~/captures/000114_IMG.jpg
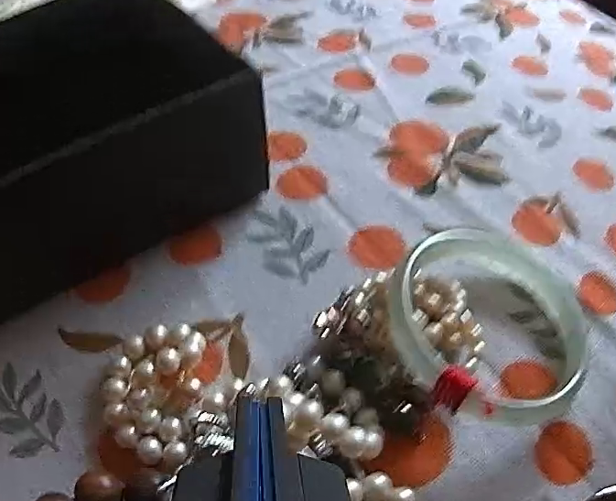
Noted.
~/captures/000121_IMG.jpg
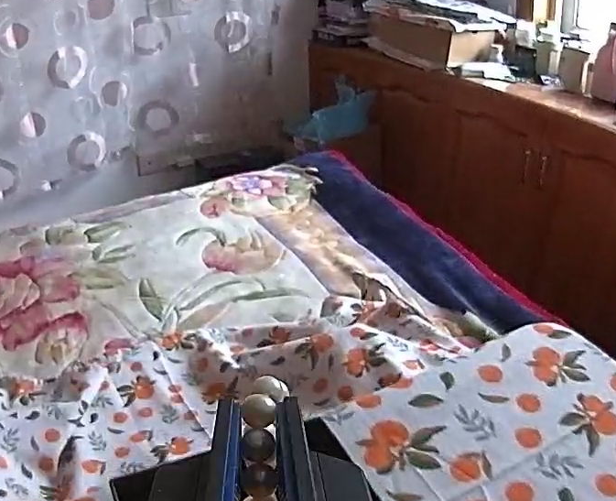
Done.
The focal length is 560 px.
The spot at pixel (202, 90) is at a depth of 202.8 cm.
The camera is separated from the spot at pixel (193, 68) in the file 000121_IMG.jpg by 197.5 cm.
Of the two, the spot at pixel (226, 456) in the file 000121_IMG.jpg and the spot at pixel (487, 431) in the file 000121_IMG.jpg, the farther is the spot at pixel (487, 431) in the file 000121_IMG.jpg.
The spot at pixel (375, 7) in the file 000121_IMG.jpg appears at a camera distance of 189.8 cm.
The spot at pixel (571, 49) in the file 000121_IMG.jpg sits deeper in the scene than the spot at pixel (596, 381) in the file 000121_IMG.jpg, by 111.6 cm.
